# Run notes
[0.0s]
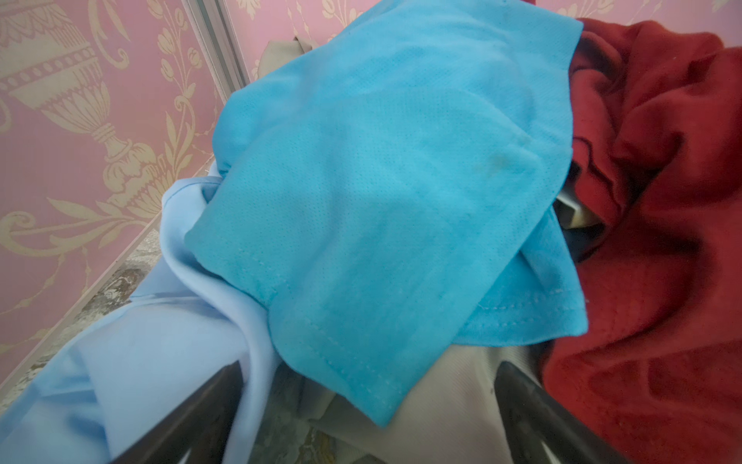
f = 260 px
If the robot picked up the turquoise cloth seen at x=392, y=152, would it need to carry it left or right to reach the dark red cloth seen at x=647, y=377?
right

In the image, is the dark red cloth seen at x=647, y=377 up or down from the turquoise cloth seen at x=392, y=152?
down

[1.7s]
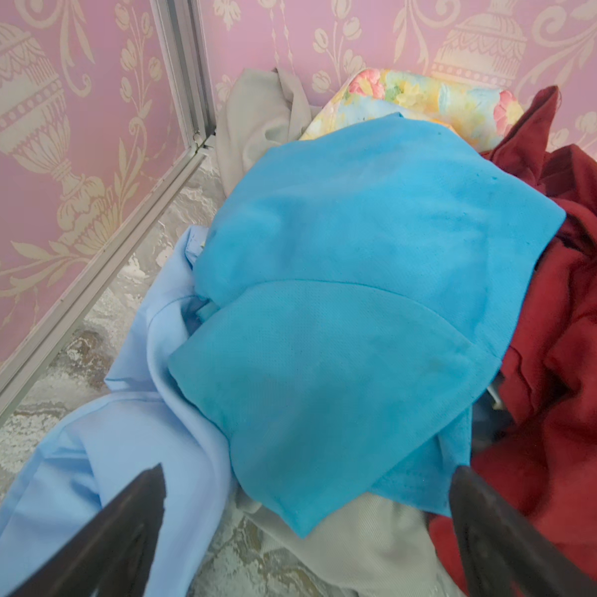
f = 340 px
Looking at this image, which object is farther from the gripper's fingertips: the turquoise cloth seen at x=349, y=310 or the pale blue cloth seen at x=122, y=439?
pale blue cloth

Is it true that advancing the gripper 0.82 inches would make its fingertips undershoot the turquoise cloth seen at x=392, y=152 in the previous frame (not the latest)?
Yes.

